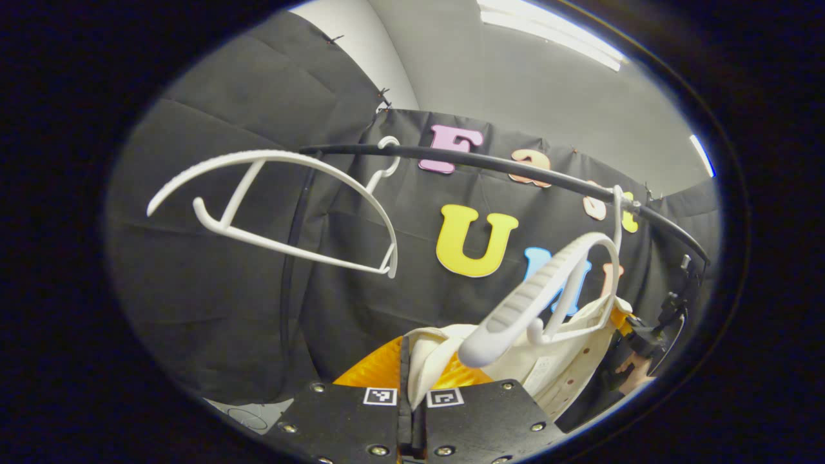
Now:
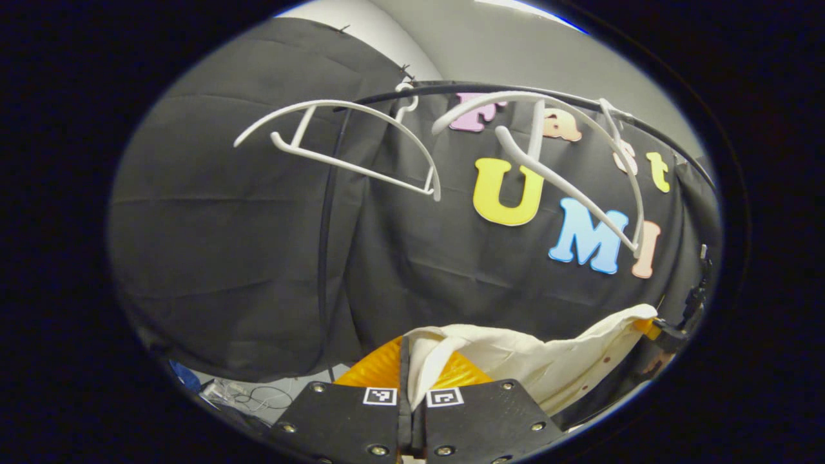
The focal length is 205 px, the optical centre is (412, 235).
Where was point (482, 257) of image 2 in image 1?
[442, 306]
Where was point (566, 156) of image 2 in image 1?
[536, 203]
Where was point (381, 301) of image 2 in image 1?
[338, 343]
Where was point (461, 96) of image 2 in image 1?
[436, 131]
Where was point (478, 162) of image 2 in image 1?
[444, 209]
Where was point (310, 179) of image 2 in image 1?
[269, 214]
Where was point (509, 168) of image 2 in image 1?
[476, 217]
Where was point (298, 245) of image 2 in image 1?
[254, 283]
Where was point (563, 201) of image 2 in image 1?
[528, 250]
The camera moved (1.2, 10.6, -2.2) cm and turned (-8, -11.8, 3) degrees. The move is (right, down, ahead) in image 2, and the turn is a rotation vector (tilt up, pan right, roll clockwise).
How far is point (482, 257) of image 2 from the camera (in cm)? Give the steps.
Match in image 1: (442, 306)
Lens distortion: too large to triangulate
Depth ≈ 82.4 cm
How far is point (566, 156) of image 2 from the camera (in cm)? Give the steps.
Match in image 1: (536, 203)
Lens distortion: too large to triangulate
Depth ≈ 66.2 cm
